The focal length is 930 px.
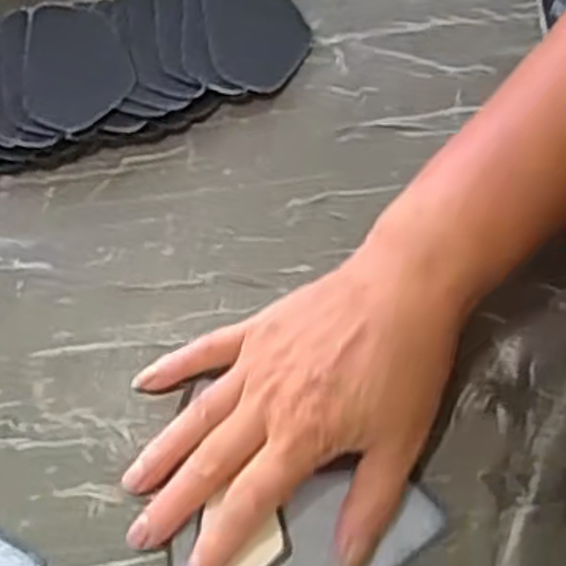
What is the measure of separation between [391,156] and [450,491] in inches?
6.50

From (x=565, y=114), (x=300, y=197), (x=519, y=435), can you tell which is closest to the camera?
(x=565, y=114)

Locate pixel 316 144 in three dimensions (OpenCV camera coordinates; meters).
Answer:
(0.016, -0.068, 0.468)

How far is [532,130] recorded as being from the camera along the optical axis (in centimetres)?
37.6

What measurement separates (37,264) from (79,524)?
12.7cm

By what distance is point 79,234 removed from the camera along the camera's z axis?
0.46m

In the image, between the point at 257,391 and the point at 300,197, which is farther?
the point at 300,197

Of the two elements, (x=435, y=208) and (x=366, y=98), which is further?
(x=366, y=98)

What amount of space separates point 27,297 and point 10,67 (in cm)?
11.6

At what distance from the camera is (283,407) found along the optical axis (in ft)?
1.26

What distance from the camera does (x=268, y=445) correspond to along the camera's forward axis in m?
0.38

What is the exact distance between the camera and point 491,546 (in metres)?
0.40

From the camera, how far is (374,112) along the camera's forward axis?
1.550 ft

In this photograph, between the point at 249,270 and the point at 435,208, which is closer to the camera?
the point at 435,208

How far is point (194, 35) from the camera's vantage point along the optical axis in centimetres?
47.5

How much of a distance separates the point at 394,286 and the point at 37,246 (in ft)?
0.60

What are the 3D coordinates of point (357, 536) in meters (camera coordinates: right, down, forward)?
(0.031, 0.107, 0.386)

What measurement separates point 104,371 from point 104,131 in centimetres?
11.8

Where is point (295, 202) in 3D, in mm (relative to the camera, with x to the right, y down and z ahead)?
(6, -39, 458)

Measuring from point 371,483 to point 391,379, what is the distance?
4.6 centimetres

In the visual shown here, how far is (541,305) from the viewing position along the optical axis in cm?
43.4

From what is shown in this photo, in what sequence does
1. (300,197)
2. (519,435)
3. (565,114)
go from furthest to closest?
1. (300,197)
2. (519,435)
3. (565,114)

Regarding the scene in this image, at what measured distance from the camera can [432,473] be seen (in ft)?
1.35
